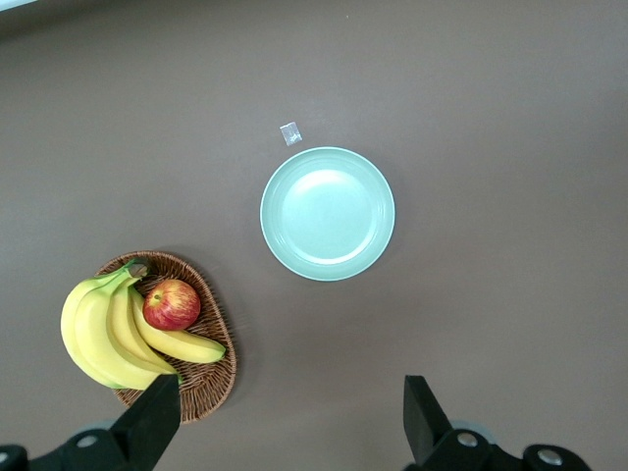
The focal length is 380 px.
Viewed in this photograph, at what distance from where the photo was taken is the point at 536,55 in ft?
1.819

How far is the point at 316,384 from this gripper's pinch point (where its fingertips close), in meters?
0.480

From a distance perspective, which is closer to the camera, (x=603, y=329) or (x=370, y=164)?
(x=370, y=164)

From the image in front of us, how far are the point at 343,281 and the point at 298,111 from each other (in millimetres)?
267

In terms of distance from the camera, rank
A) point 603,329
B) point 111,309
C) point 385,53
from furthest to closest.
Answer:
point 603,329, point 385,53, point 111,309

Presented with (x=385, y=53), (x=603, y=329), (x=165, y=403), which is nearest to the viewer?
(x=165, y=403)

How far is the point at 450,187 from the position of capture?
577 mm

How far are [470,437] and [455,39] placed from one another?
59.1 centimetres

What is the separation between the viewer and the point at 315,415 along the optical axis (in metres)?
0.619

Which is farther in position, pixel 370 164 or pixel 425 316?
pixel 425 316

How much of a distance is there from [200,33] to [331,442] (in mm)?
670

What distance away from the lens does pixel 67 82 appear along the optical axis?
1.861ft

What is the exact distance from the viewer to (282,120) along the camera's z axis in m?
0.569

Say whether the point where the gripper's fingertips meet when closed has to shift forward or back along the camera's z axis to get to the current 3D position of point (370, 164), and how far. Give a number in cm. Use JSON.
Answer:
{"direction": "forward", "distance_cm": 38.4}

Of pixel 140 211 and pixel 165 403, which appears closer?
pixel 165 403

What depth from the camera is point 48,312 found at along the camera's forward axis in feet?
1.988

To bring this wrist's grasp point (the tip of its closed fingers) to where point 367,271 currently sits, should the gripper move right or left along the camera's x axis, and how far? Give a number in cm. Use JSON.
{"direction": "right", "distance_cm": 8.9}

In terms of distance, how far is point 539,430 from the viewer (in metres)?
0.614

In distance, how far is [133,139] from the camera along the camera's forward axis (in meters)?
0.574

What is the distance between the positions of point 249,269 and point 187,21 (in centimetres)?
38.0

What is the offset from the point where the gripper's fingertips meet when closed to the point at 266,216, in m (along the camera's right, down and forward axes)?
(-0.065, -0.097, 0.400)

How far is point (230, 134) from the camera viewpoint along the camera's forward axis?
0.572 metres

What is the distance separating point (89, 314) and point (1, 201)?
26.9 centimetres

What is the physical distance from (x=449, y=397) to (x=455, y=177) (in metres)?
0.353

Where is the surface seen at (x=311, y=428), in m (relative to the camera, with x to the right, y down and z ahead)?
(-0.009, 0.310, 0.622)

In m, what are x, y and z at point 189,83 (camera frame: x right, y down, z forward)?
(-0.190, -0.233, 0.564)

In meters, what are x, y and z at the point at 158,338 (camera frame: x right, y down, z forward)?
(-0.231, 0.143, 0.552)
